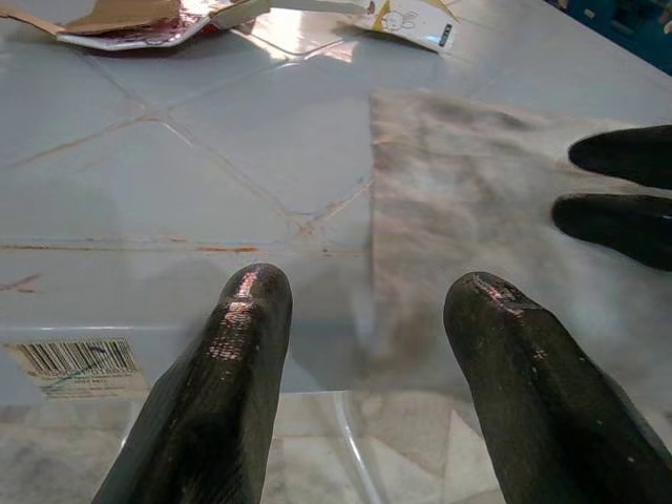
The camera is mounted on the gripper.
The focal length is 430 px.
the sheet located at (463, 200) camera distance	0.185 m.
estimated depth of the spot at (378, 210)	0.172 m.
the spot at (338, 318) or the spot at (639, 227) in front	The spot at (338, 318).
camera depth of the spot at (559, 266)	0.163 m.
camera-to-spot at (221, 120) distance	0.209 m.
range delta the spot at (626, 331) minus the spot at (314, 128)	-0.066 m.
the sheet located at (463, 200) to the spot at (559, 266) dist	0.047 m.
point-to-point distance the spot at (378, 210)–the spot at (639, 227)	0.097 m.
